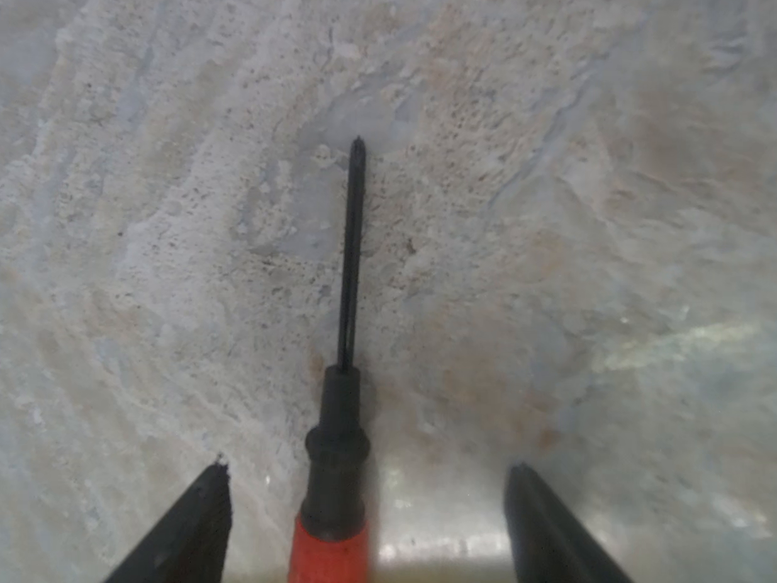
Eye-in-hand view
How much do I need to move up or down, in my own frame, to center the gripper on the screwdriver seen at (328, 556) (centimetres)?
That's 1.8 cm down, gripper frame.
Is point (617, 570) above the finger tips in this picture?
No.
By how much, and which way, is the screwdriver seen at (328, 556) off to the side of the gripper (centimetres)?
Estimate: 0.9 cm to the left.
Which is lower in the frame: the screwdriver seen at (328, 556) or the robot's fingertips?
In the frame, the screwdriver seen at (328, 556) appears lower than the robot's fingertips.
